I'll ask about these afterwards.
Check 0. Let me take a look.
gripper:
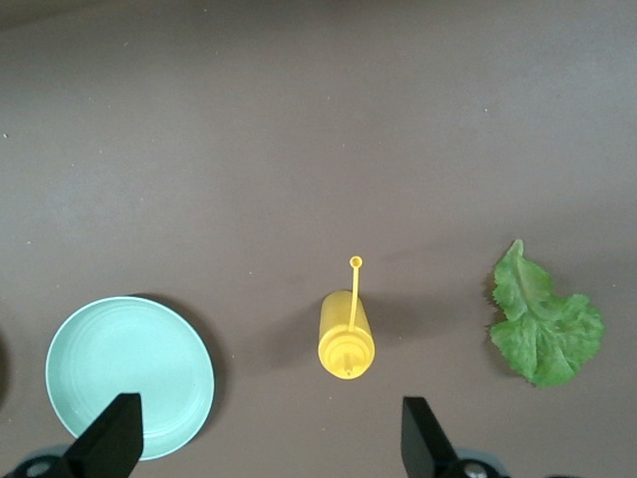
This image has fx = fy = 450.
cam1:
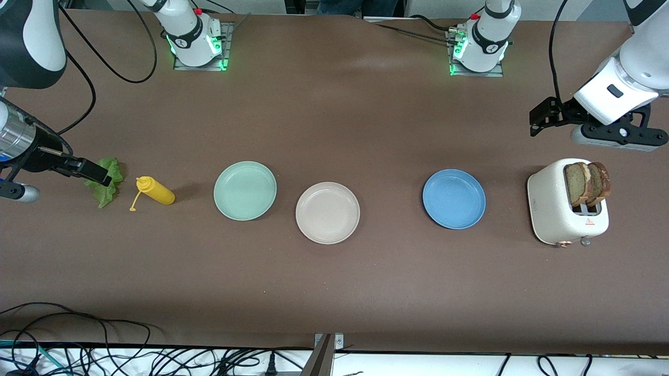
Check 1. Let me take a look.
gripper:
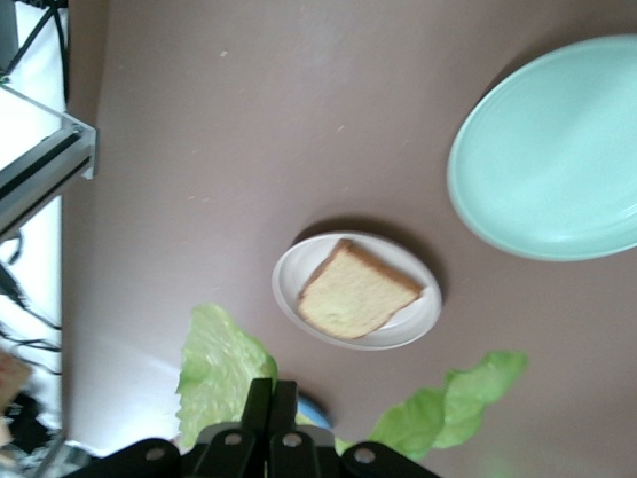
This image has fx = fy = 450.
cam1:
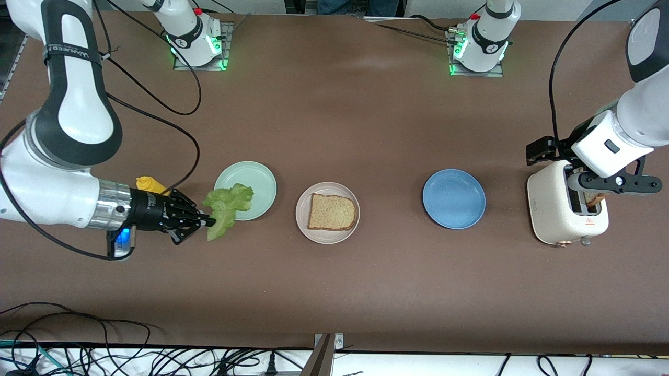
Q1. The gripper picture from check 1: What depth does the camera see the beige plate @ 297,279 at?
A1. The depth is 55.4 cm.

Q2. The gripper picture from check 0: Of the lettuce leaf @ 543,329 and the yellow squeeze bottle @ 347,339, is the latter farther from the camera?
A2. Nope

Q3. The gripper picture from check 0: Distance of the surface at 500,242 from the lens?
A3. Roughly 50.5 cm from the viewpoint.

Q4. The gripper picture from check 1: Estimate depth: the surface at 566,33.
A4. That's 32.7 cm.

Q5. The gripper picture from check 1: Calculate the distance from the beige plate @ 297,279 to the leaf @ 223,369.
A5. I get 38.2 cm.

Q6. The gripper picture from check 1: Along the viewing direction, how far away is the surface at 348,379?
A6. Roughly 71.0 cm from the viewpoint.

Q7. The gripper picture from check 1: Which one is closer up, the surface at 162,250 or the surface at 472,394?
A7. The surface at 472,394, I think.

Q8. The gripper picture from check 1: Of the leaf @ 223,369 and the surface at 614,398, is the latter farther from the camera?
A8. Yep

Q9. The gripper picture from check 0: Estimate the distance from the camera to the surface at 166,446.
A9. It's about 51.6 cm away.

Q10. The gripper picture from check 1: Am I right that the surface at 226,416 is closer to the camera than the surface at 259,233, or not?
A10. Yep

